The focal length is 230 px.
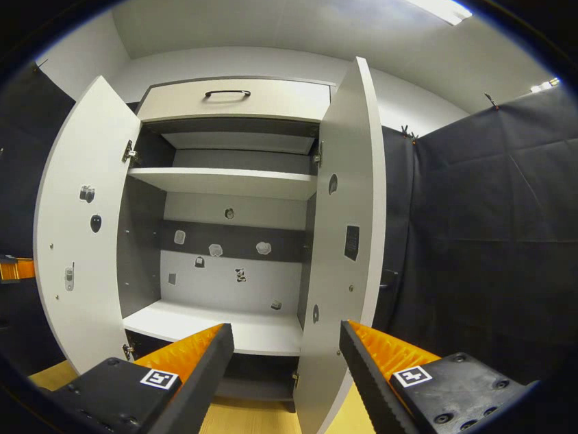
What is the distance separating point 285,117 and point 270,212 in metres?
0.38

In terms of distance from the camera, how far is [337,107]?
33.4 centimetres

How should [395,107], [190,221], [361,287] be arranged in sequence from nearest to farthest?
[361,287]
[190,221]
[395,107]

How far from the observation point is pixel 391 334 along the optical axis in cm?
97.6

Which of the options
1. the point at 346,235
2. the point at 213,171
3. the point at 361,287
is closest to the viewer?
the point at 361,287

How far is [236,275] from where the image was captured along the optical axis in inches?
28.09

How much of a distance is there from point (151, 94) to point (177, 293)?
75.2 centimetres

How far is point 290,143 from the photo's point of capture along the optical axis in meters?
0.65

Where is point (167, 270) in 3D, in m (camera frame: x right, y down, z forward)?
(-0.434, 0.212, 0.675)

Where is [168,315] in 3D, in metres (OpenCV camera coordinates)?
(-0.366, 0.334, 0.532)

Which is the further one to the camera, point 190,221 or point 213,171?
point 190,221

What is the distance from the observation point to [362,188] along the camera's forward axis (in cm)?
22.7

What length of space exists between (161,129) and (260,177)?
1.158ft

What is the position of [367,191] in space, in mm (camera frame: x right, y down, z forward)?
(80, -30, 213)

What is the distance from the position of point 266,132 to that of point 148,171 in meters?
0.33

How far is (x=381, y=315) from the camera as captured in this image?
1.02 metres

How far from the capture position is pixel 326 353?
25.7 cm

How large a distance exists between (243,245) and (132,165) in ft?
1.50

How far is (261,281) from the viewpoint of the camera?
72.1cm

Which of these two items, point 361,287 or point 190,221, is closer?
point 361,287

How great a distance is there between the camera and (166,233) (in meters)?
0.69

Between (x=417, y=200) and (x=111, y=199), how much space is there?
51.17 inches

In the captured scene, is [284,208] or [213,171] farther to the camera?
[284,208]
